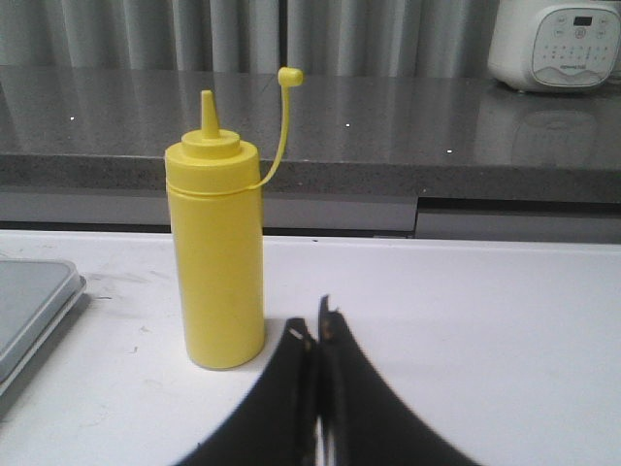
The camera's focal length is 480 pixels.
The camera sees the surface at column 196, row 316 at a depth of 34.3 cm.
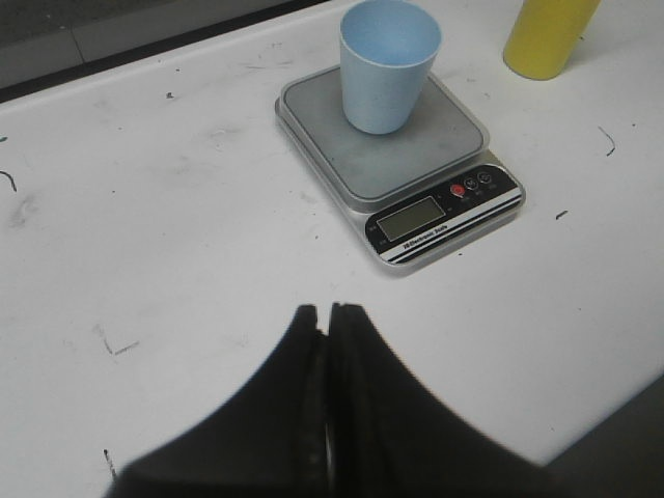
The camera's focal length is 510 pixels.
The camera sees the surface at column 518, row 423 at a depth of 34.5 cm.
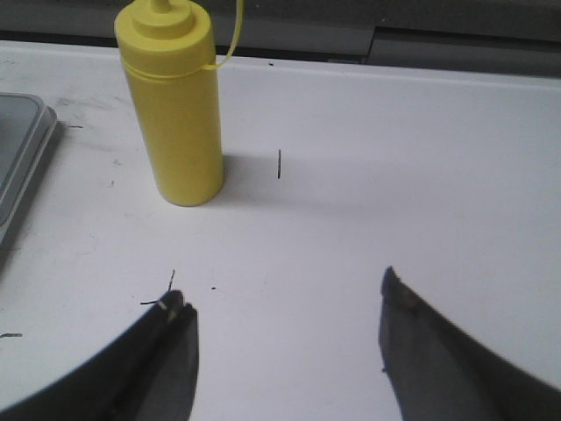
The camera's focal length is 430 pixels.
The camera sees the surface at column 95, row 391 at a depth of 6.8 cm.
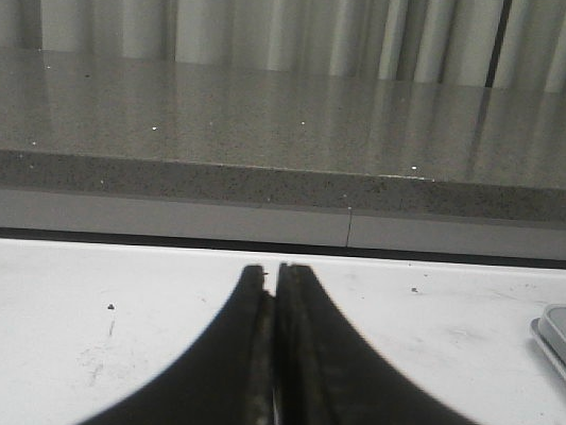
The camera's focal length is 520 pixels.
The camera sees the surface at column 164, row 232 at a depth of 55.3 cm.
